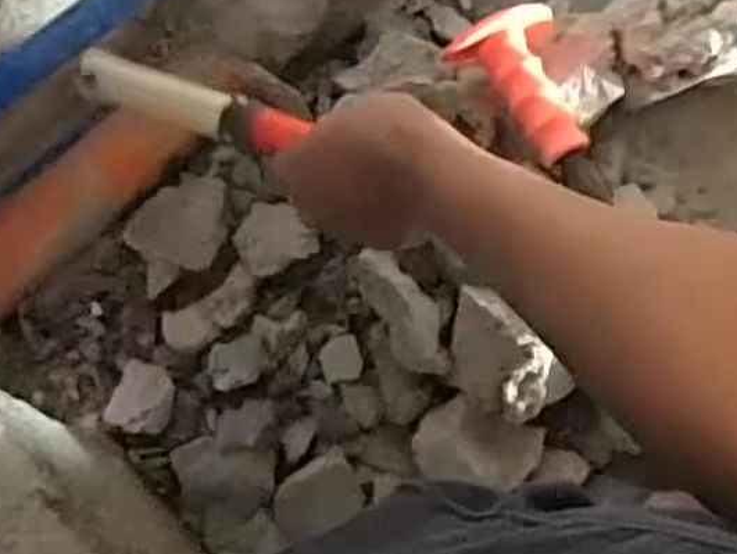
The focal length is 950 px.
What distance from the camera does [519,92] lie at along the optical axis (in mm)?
585

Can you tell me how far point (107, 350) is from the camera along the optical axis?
2.046 ft

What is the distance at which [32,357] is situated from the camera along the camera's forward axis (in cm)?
62.1

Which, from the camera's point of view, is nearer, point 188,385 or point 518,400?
point 518,400

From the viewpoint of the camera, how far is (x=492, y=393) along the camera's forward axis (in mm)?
552

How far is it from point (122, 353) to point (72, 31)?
245 millimetres

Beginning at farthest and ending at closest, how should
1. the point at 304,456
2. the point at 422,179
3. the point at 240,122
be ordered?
the point at 304,456 > the point at 240,122 > the point at 422,179

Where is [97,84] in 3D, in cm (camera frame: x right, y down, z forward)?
(-15.5, -11.0, 54.3)

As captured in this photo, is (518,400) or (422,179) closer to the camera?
(422,179)

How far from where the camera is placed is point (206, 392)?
0.60 m

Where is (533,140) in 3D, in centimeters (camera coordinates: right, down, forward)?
(10.2, -8.4, 58.5)

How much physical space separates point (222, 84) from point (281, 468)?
0.822 ft

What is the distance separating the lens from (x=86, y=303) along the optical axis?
0.63 m

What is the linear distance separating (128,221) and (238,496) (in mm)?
189

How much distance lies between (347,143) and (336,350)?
20.8 cm

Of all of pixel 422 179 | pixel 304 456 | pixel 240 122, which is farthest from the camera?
pixel 304 456

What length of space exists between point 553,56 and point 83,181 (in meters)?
0.31

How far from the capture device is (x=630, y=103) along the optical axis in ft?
2.12

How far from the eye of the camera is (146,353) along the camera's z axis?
2.047 ft

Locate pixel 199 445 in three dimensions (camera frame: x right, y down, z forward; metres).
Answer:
(-0.107, 0.106, 0.600)

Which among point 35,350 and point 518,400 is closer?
point 518,400

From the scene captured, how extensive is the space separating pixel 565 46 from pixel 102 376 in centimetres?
37.0

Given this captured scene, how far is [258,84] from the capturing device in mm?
614
